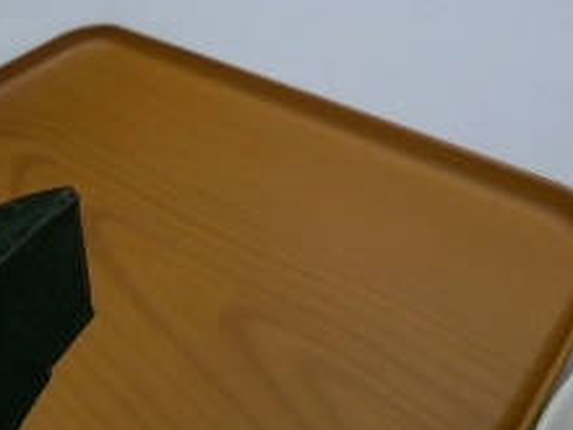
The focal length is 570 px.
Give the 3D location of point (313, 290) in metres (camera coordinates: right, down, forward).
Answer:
(0.011, 0.030, 0.227)

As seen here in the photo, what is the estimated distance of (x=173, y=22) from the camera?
1.387ft

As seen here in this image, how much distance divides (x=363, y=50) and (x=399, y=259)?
175mm

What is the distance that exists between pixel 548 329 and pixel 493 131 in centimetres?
12.0

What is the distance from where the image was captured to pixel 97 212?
28.0 centimetres

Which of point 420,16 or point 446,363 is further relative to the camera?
point 420,16

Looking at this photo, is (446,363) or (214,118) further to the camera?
(214,118)

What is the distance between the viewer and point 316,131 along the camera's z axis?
0.979 ft

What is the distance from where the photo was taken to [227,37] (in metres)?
0.394

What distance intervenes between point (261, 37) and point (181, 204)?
16.4 centimetres

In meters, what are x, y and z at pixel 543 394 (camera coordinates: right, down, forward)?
(0.078, 0.055, 0.171)

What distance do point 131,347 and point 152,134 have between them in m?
0.138

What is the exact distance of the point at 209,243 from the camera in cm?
25.4

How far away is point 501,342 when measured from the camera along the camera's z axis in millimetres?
197

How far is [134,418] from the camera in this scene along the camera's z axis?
20.3 centimetres

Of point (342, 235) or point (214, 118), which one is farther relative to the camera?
point (214, 118)

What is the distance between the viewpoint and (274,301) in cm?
22.7

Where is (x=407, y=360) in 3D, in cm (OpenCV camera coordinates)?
(4.3, 5.1, 19.9)

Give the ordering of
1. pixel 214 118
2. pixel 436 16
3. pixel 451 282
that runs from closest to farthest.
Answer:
pixel 451 282
pixel 214 118
pixel 436 16

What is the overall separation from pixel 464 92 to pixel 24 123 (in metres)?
0.261

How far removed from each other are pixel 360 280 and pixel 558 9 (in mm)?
255

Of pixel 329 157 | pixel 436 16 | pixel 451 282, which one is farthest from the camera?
pixel 436 16

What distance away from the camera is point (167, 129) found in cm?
32.0
